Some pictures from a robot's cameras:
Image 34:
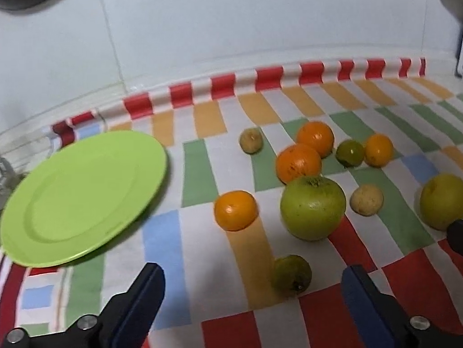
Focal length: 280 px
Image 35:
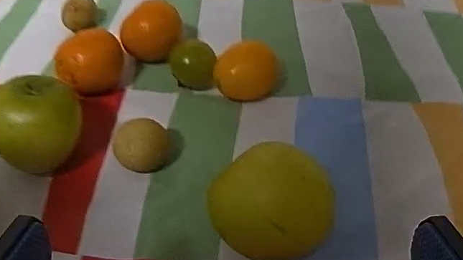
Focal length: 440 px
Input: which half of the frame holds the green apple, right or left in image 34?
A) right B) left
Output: A
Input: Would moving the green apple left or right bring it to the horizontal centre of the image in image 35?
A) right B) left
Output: A
